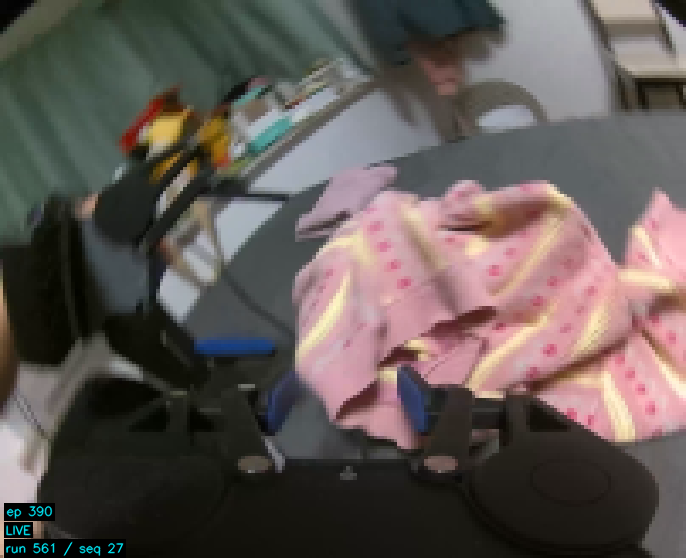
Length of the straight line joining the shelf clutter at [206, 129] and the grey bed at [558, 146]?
roughly 1099 mm
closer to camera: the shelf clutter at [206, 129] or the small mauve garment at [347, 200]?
the small mauve garment
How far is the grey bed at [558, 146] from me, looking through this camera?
roughly 333 mm
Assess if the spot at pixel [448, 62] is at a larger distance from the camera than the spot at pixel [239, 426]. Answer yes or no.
yes
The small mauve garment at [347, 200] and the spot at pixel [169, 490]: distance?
roughly 474 mm
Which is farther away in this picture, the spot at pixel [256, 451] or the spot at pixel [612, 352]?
the spot at pixel [612, 352]
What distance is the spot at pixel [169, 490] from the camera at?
roughly 44 mm
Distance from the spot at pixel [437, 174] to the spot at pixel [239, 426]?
roughly 476 mm
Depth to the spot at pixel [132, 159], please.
roughly 1000 mm
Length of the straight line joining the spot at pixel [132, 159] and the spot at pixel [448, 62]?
roughly 1328 mm
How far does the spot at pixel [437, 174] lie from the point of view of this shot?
roughly 460 mm
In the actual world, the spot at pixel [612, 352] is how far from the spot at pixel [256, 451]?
roughly 196 mm
